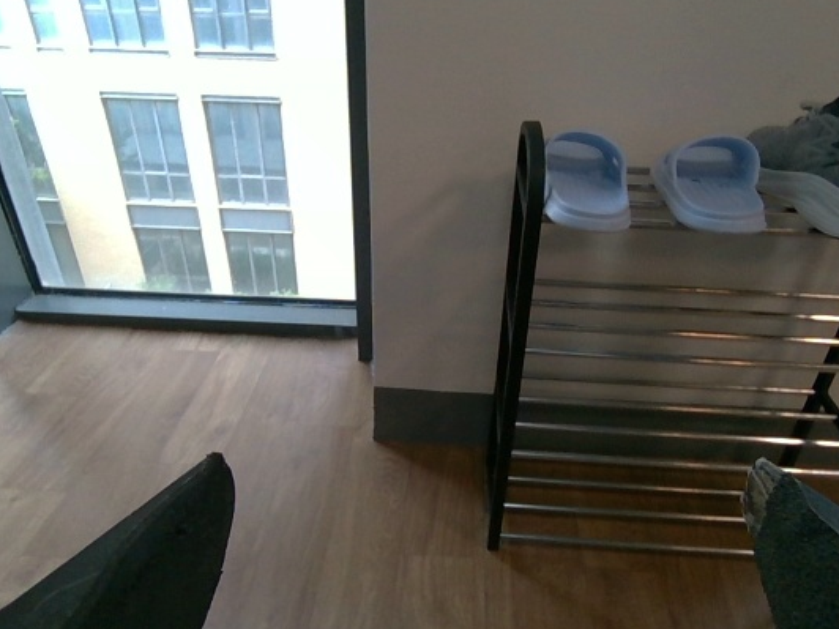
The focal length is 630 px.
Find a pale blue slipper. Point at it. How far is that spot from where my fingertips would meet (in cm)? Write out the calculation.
Where the fingertips would meet: pixel (482, 476), depth ≈ 10.2 cm
Pale blue slipper: pixel (705, 178), depth ≈ 65.2 cm
Forward = object depth - fingertip depth = 65.2 - 10.2 = 55.0 cm
Right of the fingertips ≈ 28.2 cm
Down from the fingertips ≈ -19.4 cm
Distance = √(forward² + right² + down²) = √(55.0² + 28.2² + (-19.4)²) = 64.8 cm
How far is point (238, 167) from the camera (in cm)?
133.5
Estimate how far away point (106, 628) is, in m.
0.067
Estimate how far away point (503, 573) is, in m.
0.823
